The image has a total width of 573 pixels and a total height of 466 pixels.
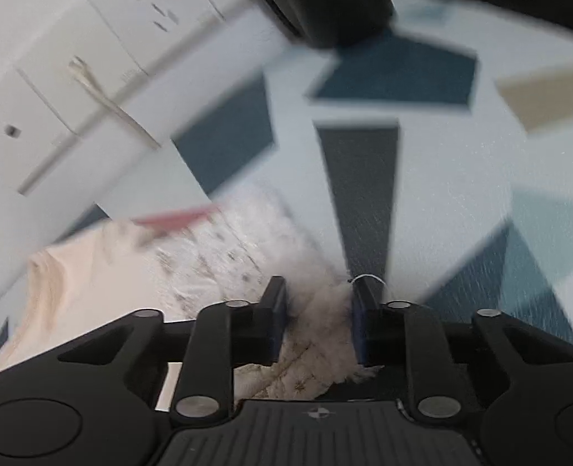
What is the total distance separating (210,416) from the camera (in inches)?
2.32

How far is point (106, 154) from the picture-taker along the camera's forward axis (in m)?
0.358

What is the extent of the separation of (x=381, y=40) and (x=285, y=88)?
86mm

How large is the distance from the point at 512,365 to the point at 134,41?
1.156ft

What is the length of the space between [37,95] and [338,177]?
26.9 cm

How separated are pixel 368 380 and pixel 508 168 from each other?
12.1 cm

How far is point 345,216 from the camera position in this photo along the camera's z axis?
21.5cm

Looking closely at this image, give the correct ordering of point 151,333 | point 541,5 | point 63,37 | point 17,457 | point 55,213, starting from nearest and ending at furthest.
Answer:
point 17,457, point 151,333, point 541,5, point 63,37, point 55,213

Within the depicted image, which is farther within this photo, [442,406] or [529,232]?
[529,232]

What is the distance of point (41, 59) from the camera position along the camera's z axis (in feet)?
0.933

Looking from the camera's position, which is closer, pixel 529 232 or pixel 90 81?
pixel 529 232

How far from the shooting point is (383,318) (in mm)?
100

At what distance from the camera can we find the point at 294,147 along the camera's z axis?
0.268m

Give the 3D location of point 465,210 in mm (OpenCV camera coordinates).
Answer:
(83, -9, 181)

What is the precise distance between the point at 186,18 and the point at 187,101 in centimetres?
7.8

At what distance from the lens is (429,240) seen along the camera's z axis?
0.182 m

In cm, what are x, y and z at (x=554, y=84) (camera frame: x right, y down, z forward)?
(15.3, -8.2, 19.1)

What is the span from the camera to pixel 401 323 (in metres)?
0.096

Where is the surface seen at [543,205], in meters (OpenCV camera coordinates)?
(0.114, -0.010, 0.160)

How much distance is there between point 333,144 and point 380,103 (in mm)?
42

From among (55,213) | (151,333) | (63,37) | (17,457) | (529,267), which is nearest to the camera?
(17,457)

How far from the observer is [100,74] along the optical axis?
1.030 feet
